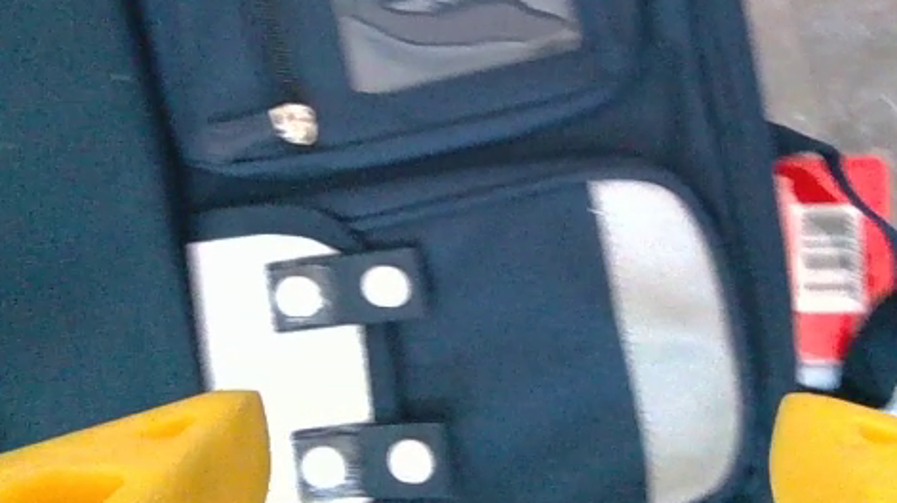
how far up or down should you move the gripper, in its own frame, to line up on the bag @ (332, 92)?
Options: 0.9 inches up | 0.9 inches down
0.9 inches down
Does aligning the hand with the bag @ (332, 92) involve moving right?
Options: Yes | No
No
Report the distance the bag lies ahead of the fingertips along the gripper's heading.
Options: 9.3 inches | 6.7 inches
6.7 inches
